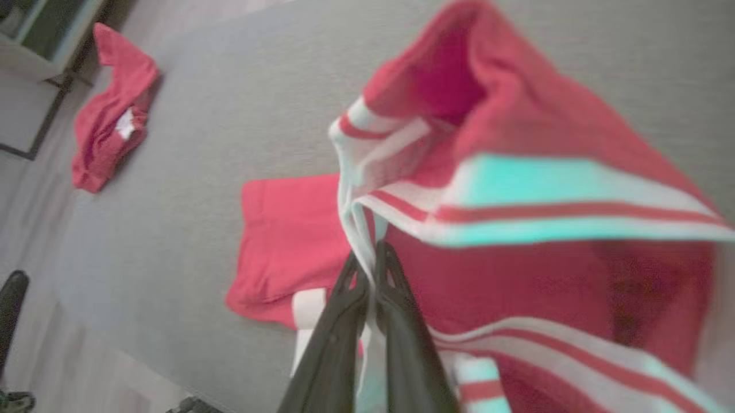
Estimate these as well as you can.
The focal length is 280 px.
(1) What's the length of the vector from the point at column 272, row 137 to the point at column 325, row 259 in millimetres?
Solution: roughly 152 mm
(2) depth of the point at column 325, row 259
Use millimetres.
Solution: roughly 208 mm
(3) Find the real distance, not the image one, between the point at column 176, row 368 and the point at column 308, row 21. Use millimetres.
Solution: roughly 414 mm
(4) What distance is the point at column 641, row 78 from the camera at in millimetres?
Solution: roughly 176 mm
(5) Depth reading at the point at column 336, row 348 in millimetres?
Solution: roughly 66 mm
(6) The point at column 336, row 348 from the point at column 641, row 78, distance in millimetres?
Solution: roughly 251 mm
